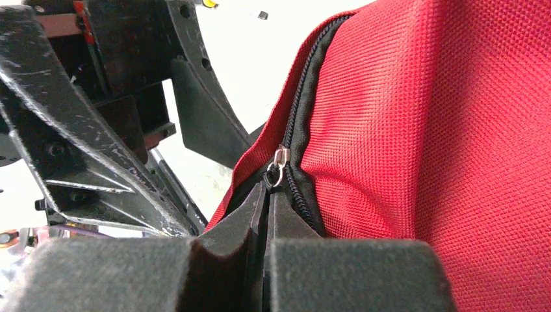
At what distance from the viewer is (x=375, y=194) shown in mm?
107

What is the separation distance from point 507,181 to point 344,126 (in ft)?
0.188

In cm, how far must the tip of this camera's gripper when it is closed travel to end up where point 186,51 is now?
9.6

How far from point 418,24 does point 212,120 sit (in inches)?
5.01

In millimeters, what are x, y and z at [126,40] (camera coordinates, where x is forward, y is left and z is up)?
(156, 86, 64)

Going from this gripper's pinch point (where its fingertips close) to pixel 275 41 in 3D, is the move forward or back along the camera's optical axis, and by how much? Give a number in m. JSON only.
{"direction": "forward", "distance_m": 0.116}

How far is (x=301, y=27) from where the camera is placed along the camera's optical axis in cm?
24.1

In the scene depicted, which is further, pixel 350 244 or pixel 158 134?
pixel 158 134

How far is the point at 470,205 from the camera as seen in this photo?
3.94 inches

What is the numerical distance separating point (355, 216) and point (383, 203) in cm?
1.4

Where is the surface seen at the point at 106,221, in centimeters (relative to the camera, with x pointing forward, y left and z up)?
(14.6, 9.1, -3.5)

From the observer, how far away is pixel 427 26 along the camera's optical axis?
0.083m

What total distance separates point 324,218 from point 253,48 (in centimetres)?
22.0

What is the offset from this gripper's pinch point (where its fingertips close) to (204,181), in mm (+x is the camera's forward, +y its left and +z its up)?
(214, 92, -16)

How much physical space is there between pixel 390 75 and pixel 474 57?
0.026 m

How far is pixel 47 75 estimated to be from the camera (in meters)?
0.115

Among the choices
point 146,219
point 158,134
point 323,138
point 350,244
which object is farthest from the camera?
point 158,134

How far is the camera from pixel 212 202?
0.350 m

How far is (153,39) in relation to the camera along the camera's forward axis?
0.169m

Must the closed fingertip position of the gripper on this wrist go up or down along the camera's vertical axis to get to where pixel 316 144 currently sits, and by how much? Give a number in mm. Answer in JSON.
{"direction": "up", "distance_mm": 23}

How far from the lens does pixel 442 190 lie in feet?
0.341

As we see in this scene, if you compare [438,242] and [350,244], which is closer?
[350,244]

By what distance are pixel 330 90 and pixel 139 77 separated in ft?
0.389

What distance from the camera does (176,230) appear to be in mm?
134

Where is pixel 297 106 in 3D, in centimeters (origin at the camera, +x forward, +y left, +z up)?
(12.8, -0.8, 2.2)

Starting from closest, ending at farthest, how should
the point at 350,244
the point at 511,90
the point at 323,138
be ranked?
the point at 350,244
the point at 511,90
the point at 323,138
